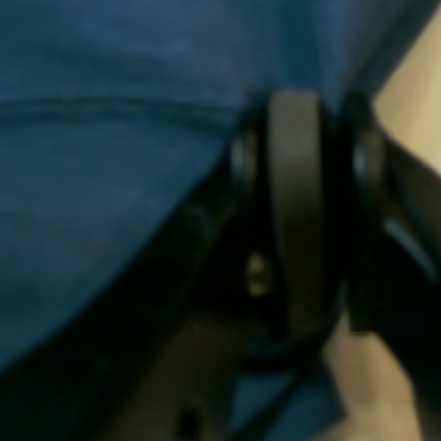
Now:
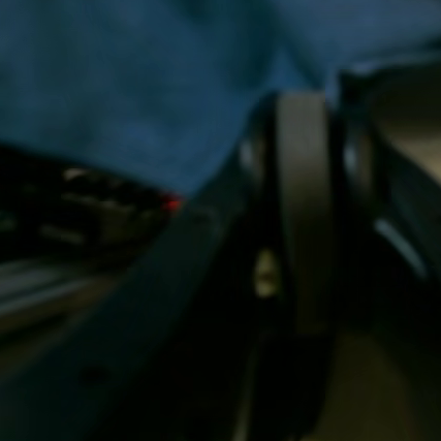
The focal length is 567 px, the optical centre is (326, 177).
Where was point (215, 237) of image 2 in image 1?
on the gripper
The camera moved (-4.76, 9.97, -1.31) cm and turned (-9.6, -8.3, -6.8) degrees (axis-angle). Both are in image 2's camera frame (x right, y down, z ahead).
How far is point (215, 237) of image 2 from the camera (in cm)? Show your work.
Same point in image 1: it moves with the camera, so can't triangulate
Depth by eye ≈ 7.9 cm
